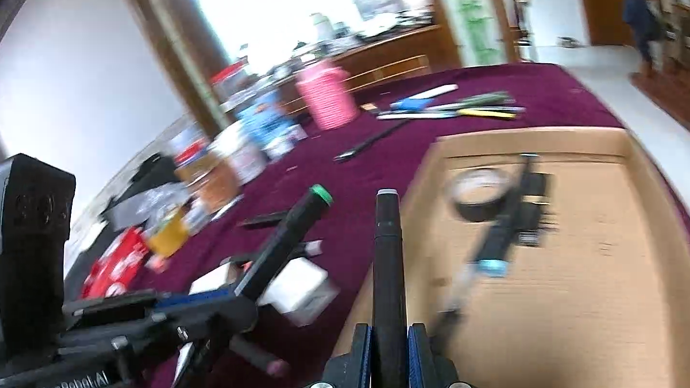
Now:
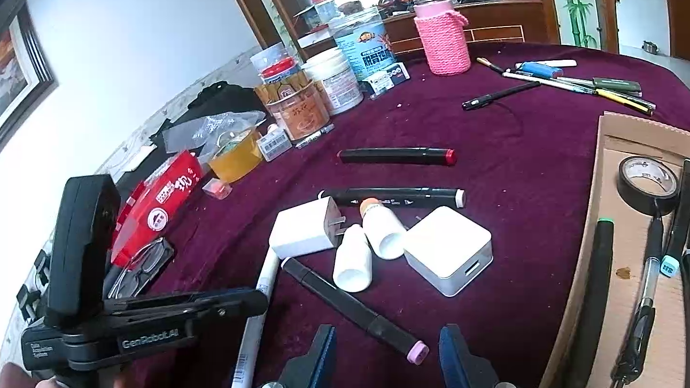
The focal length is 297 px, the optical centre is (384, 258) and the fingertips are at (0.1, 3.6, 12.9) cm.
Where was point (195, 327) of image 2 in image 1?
[131, 367]
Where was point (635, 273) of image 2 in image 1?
[455, 280]
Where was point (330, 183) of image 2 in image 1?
[235, 250]
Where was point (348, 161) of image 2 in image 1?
[248, 229]
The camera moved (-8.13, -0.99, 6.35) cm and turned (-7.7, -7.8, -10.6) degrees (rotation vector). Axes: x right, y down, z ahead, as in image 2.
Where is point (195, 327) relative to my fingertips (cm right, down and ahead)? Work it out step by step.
Same point in image 1: (131, 367)
Lens distortion: too large to triangulate
Depth by eye ≈ 12.9 cm
Right of the camera ≈ -9.8 cm
Down from the camera ≈ 3.6 cm
Offset = (right, down, depth) - fingertips = (-9.8, 3.6, 12.9) - (0.1, 3.6, 12.9) = (-9.9, 0.0, 0.0) cm
Between the fingers? no
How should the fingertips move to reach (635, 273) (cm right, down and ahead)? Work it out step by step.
Same point in image 1: (455, 280)
Lens distortion: too large to triangulate
Depth by eye ≈ 14.1 cm
Right of the camera ≈ 16.3 cm
Down from the camera ≈ 0.9 cm
Offset = (right, down, depth) - fingertips = (16.3, 0.9, 14.1) - (0.1, 3.6, 12.9) = (16.2, -2.7, 1.2) cm
Between the fingers? no
